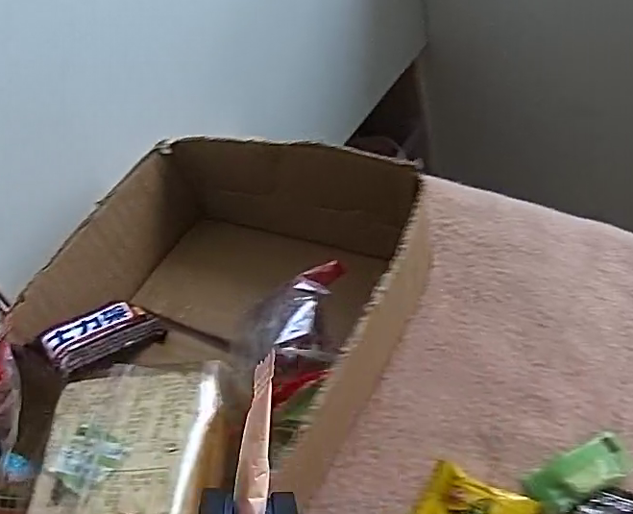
the thin pale orange sachet at x=255, y=443 observed depth: 12.8 cm
the pink cloth at x=620, y=347 or the green candy at x=582, y=467 farther away: the pink cloth
measured depth of the cracker pack at x=121, y=491: 19.0 cm
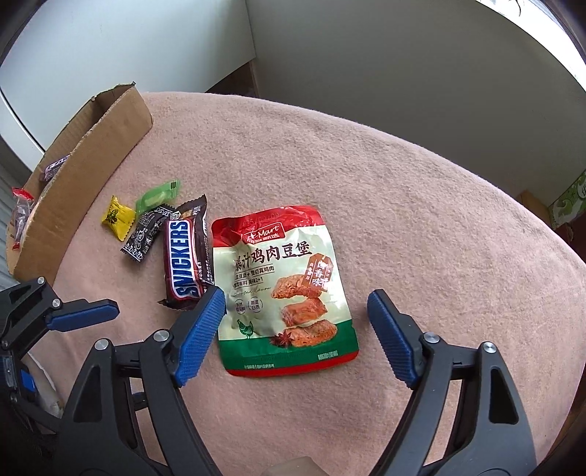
the Snickers at x=186, y=256 observed depth: 11.9 cm
the pouch at x=284, y=289 or the spot at pixel x=193, y=80 farther away: the spot at pixel x=193, y=80
measured depth of the spot at pixel x=295, y=266: 12.0 cm
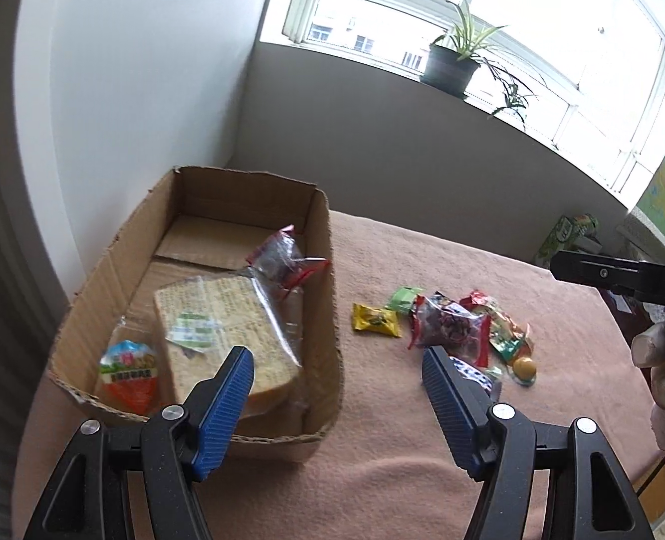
the spot at pixel x=246, y=104 observed depth: 66.8 cm
the spot at pixel x=297, y=227 or the cardboard box at x=329, y=288 farther away: the spot at pixel x=297, y=227
measured depth of the spot at pixel x=447, y=252: 41.1 cm
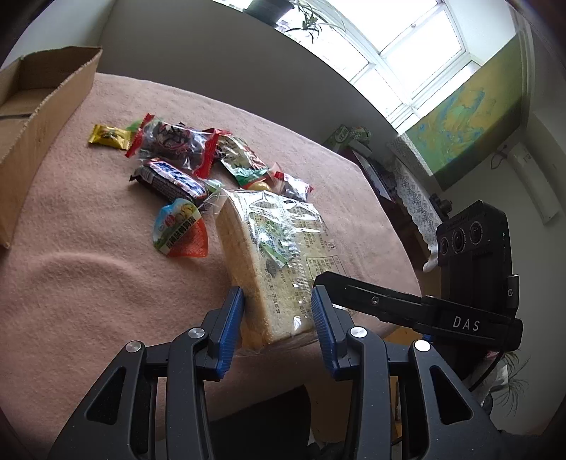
the spot at pixel x=277, y=154 observed depth: 32.9 cm
the jelly cup at x=180, y=228 or the spot at pixel x=348, y=262 farther away: the spot at pixel x=348, y=262
measured depth of the chocolate bar at x=170, y=180: 15.4 cm
